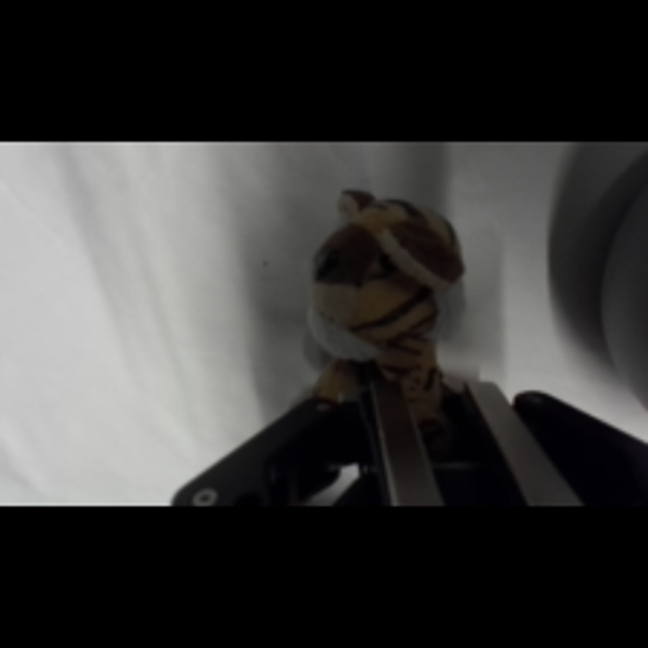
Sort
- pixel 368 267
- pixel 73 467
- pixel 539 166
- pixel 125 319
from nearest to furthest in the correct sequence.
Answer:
1. pixel 368 267
2. pixel 539 166
3. pixel 125 319
4. pixel 73 467

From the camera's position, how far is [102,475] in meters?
0.208

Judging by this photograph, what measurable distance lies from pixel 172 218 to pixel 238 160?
4.3cm

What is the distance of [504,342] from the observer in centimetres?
18.5

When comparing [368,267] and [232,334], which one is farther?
[232,334]

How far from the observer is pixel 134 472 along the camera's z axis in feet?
0.681

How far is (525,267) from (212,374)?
0.172m

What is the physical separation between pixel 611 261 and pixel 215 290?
189 millimetres

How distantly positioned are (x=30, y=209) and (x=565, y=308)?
272 millimetres

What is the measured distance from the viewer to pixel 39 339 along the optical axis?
0.188 meters

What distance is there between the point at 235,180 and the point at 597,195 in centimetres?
17.2

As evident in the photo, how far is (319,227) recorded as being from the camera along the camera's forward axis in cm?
17.1

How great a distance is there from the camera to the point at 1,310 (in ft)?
0.604

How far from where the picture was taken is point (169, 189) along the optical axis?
16.8 cm

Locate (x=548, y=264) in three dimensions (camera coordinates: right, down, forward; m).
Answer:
(0.111, -0.032, 0.174)

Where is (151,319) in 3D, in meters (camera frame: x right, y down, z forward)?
(-0.091, -0.005, 0.184)

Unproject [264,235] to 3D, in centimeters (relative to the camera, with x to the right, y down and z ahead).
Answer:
(-3.0, -4.6, 17.3)

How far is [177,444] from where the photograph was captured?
7.97 inches

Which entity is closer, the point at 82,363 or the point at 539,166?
the point at 539,166

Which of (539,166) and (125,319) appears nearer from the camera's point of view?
(539,166)

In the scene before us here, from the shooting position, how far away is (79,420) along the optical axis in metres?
0.200

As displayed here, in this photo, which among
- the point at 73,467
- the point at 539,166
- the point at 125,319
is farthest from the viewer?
the point at 73,467
